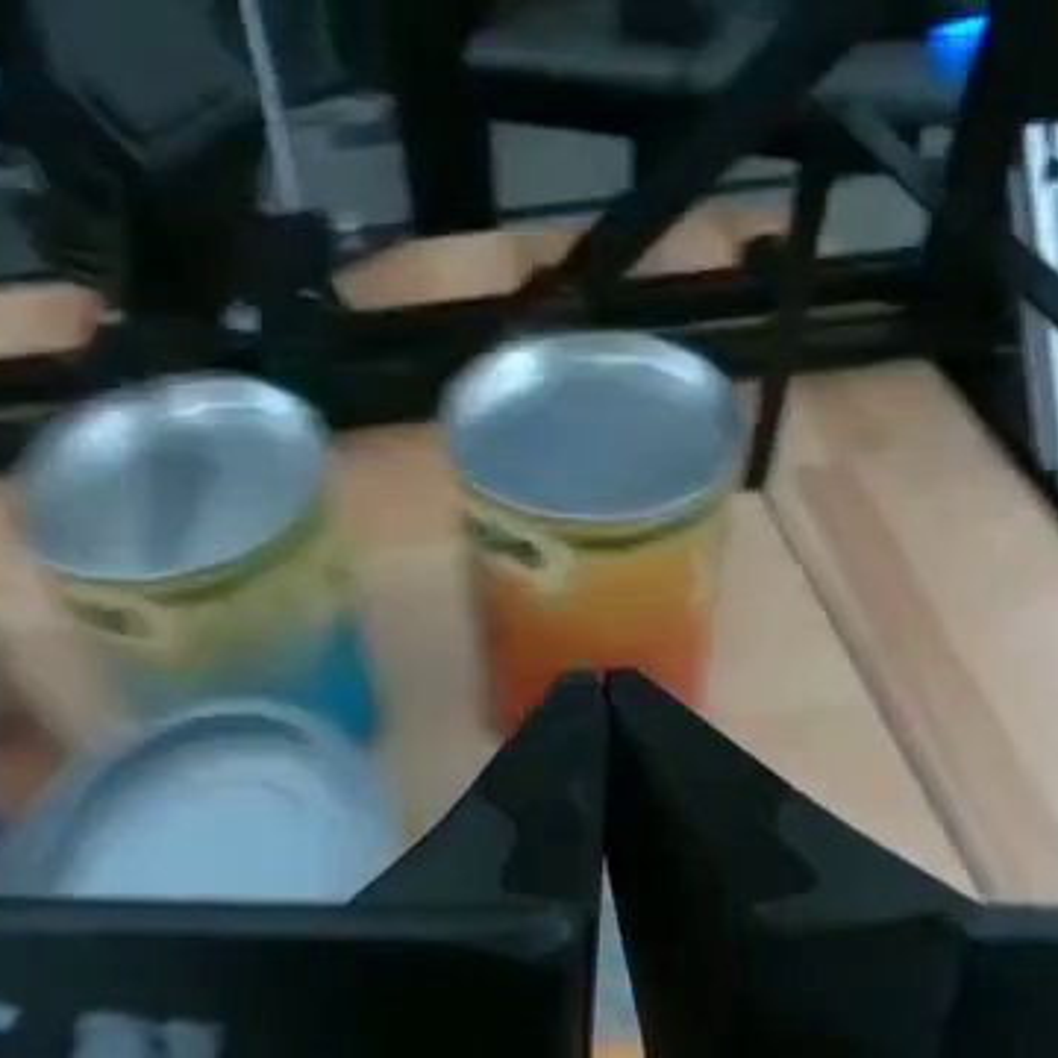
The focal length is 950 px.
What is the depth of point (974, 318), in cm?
46.7
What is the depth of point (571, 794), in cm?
7.4
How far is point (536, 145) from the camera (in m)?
0.728
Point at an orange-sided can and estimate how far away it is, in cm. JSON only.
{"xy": [583, 545], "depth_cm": 20.1}
